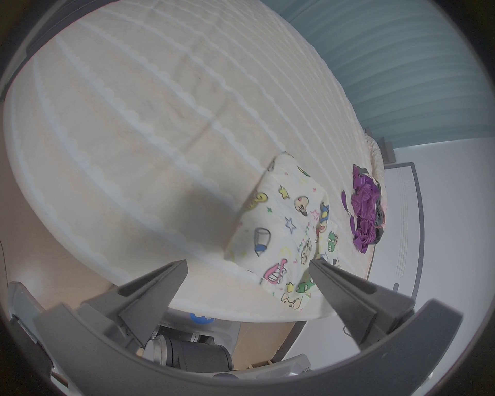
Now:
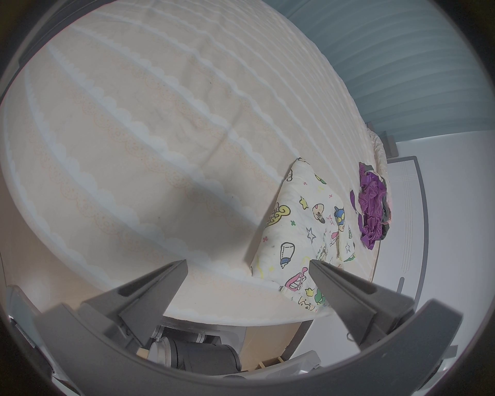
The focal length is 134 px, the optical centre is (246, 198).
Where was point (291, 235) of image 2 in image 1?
[267, 222]
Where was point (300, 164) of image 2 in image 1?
[284, 156]
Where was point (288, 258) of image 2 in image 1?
[264, 246]
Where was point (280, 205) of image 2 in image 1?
[258, 192]
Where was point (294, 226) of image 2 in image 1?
[270, 213]
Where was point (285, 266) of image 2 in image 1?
[261, 254]
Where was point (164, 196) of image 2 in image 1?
[146, 175]
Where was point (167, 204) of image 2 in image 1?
[148, 182]
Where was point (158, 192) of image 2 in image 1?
[141, 171]
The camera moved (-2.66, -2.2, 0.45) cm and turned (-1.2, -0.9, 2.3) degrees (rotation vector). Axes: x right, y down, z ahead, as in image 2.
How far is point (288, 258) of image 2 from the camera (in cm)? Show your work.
In image 1: (264, 246)
Lens distortion: too large to triangulate
Depth by eye ≈ 15.8 cm
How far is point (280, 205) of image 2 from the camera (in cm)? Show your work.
In image 1: (258, 192)
Lens distortion: small
Without the rotation = (258, 192) rotated by (1.2, 0.9, -2.3) degrees = (260, 189)
Shift in x = 260 - 280 = -20 px
Pixels from centre = 260 - 246 = 14 px
Depth = (focal length × move right - pixels from centre × move ahead) / shift = (134 × (-2.66) - 14 × 0.45) / (-20) = (-356.44 - 6.3) / (-20) = -362.74 / (-20) = 18.1 cm
